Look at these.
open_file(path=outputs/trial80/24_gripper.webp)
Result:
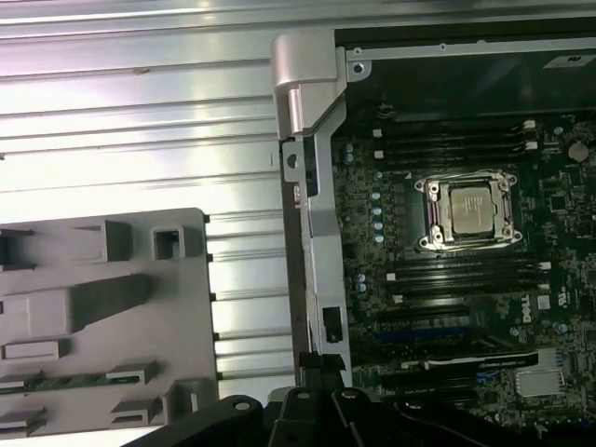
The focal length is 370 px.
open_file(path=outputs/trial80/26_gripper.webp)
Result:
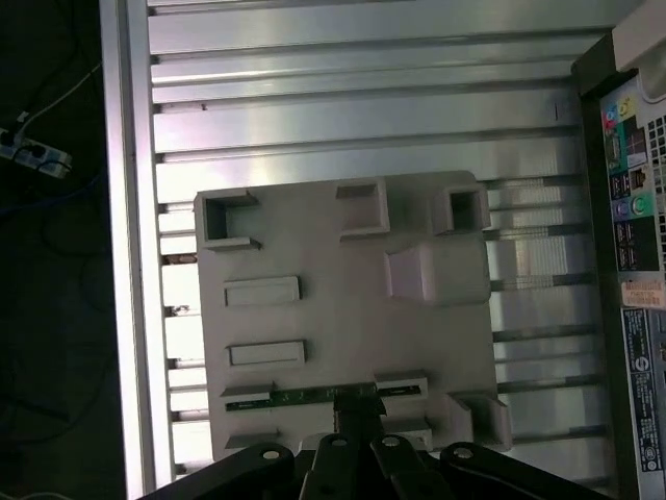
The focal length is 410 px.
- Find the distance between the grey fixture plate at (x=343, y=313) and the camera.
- 31.0 cm.
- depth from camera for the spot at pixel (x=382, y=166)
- 32.2 cm.
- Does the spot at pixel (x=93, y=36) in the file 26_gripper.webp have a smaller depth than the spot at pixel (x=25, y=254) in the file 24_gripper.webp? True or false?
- False.
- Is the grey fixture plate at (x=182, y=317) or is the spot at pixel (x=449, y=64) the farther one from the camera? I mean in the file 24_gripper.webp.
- The grey fixture plate at (x=182, y=317).
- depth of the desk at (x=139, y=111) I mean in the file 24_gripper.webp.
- 37.8 cm.
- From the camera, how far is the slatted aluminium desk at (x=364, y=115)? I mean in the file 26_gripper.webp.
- 32.5 cm.
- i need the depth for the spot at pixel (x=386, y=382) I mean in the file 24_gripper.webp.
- 35.2 cm.
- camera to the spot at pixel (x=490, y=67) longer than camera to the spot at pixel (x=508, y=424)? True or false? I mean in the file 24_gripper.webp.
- False.
